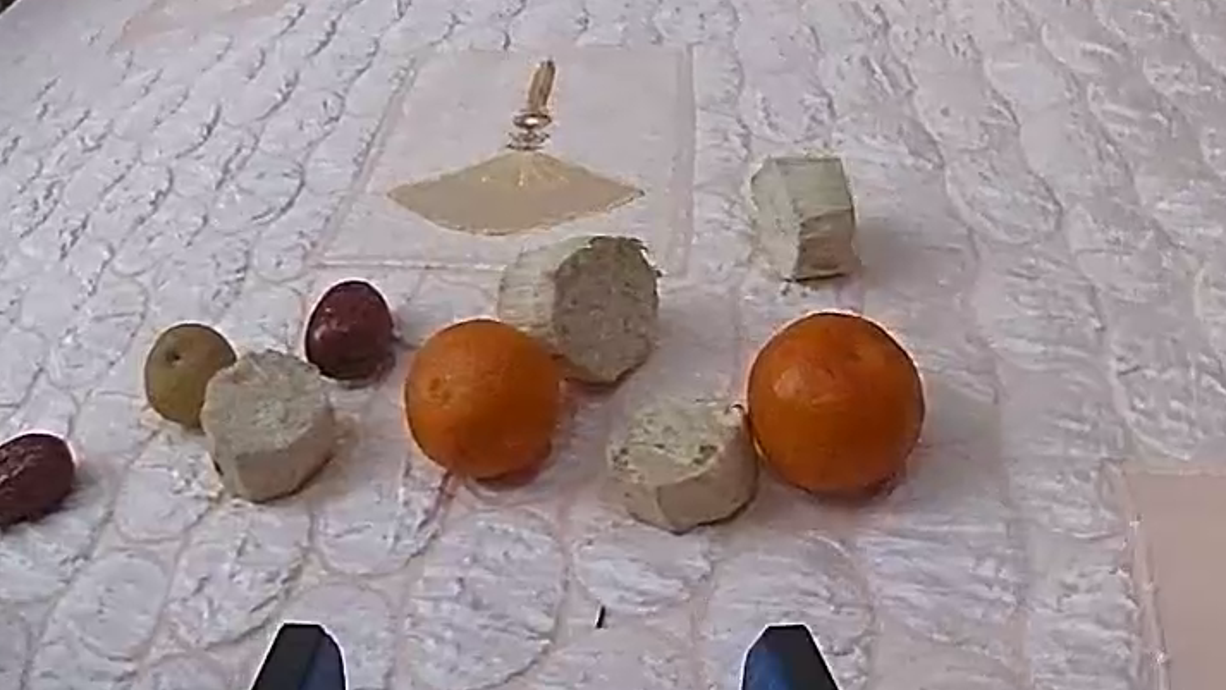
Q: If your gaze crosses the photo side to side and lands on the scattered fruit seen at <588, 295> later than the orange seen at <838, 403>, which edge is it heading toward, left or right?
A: Left.
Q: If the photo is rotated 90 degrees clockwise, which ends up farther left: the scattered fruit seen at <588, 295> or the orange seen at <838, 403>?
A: The orange.
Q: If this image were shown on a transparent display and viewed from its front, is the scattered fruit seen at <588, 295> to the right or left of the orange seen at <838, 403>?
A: Left.
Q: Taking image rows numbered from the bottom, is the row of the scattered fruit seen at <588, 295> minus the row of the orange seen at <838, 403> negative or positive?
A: Positive.
